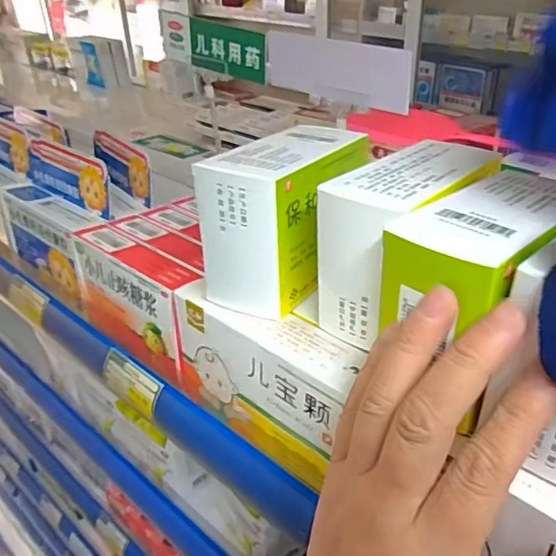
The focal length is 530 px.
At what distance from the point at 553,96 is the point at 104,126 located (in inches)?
57.76

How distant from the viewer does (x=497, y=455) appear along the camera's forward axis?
17.2 centimetres

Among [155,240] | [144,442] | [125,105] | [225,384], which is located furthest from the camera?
[125,105]

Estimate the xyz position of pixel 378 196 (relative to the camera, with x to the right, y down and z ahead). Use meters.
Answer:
(0.051, -0.040, 0.259)

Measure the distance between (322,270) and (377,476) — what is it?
131 mm

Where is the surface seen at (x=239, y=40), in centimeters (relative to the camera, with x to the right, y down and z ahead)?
(-4.4, -30.2, 70.8)

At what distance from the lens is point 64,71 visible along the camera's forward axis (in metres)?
1.69

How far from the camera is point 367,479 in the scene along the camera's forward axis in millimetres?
199

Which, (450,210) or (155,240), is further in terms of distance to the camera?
(155,240)

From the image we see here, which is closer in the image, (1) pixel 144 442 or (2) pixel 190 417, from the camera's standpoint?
(2) pixel 190 417

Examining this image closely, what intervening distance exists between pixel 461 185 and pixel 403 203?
0.144 ft

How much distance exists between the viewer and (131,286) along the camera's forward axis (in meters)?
0.40

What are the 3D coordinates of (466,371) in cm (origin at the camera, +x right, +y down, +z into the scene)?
(6.7, 3.3, 17.7)

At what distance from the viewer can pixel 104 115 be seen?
1511 millimetres

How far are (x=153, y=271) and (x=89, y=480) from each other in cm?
49.4

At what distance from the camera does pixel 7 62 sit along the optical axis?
196.9cm

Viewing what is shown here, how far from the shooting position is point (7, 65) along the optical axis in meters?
1.97

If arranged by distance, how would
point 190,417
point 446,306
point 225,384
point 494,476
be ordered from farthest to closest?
point 190,417, point 225,384, point 446,306, point 494,476

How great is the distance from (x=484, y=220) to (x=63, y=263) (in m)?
0.39

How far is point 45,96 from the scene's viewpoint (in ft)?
5.97

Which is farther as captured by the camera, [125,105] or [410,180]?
[125,105]

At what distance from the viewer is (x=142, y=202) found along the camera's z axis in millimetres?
517

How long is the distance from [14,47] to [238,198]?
1948 millimetres
